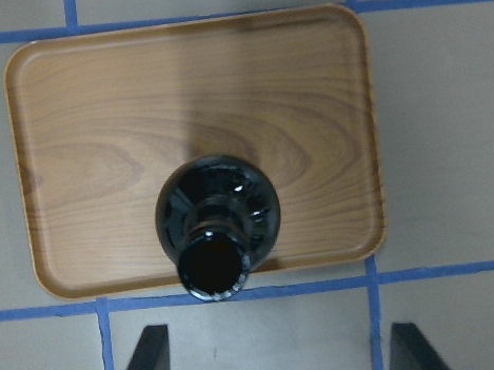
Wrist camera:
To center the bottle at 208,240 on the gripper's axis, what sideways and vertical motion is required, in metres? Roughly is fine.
left by 0.03 metres, up by 0.02 metres
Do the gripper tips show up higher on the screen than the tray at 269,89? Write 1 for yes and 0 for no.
0
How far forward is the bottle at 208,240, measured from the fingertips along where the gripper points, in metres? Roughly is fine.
0.06 metres
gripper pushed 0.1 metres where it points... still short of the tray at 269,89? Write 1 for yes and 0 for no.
1
